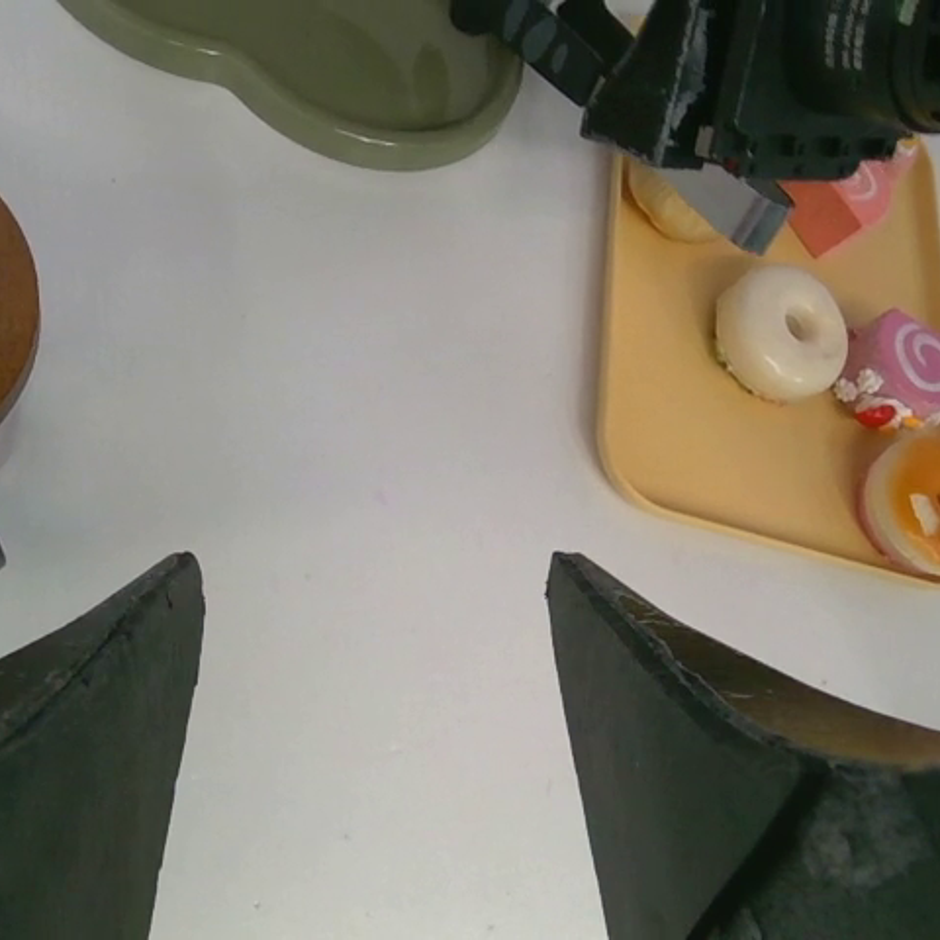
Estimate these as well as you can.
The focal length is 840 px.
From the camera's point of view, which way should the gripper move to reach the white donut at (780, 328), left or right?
right
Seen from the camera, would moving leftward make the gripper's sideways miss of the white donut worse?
yes
